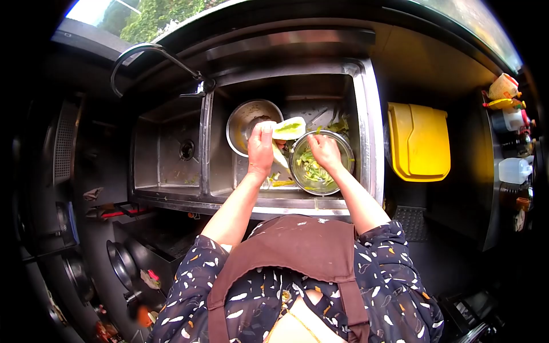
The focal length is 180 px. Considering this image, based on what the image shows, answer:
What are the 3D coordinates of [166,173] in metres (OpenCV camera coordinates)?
(-0.683, -0.046, 0.911)

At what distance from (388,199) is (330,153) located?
832 mm

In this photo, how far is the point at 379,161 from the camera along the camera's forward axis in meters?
0.461

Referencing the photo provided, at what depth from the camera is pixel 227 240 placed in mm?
328

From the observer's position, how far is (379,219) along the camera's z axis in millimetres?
310

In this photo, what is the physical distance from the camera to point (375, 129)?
0.460m

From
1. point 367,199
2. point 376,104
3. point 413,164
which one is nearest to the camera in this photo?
point 367,199

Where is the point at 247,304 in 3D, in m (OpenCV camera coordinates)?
(-0.037, 0.148, 0.170)

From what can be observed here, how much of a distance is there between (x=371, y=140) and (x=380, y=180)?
0.124 m

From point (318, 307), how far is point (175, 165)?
0.990 metres

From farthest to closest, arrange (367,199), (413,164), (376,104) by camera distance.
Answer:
(413,164) → (376,104) → (367,199)

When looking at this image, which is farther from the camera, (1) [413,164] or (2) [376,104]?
(1) [413,164]

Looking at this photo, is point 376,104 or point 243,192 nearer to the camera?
point 243,192

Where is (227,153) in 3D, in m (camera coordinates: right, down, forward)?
(-0.218, -0.120, 0.727)

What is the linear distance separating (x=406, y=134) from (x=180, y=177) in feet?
3.876

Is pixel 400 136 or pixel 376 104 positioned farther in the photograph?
pixel 400 136

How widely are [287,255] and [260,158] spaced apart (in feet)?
0.675

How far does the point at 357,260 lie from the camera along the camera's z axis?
201 millimetres

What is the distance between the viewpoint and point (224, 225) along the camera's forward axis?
0.328 m

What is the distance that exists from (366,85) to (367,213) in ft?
1.341

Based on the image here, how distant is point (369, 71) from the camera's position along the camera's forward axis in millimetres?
444

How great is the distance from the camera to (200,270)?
243 millimetres

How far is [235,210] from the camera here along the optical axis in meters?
0.340
